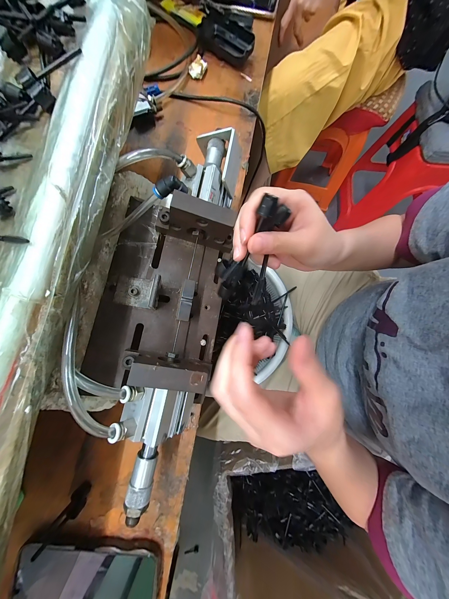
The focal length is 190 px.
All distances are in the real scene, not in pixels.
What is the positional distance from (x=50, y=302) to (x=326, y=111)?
2.497 ft

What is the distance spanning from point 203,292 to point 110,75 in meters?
0.234

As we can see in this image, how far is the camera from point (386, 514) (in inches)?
7.53

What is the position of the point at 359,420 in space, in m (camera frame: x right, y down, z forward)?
(0.215, 0.192, 0.303)

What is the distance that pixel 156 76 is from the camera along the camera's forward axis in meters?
0.359

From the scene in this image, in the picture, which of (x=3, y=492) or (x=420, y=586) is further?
(x=420, y=586)

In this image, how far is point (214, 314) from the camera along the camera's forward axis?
26.7cm

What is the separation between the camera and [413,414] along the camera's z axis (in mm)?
179

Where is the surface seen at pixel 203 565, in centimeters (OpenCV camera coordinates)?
(-8.6, 111.2, 80.0)

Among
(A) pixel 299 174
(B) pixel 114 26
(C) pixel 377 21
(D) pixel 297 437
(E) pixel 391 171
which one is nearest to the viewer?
(D) pixel 297 437

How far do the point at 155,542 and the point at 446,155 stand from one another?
3.763 ft

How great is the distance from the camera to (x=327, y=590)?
47.3 centimetres

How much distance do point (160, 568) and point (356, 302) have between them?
465 millimetres

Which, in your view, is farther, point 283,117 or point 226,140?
point 283,117

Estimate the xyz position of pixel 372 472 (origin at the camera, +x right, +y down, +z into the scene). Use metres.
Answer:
(0.165, 0.193, 0.213)

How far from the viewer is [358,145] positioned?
765 millimetres

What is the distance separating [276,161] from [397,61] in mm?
377

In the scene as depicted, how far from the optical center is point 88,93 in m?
0.172

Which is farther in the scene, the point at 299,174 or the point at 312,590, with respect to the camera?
the point at 299,174

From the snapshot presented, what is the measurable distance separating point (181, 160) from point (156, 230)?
8.8cm

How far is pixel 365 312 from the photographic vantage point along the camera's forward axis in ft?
1.049

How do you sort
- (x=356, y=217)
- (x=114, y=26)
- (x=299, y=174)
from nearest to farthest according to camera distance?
(x=114, y=26) < (x=356, y=217) < (x=299, y=174)

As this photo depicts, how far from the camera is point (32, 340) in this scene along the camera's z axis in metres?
0.141
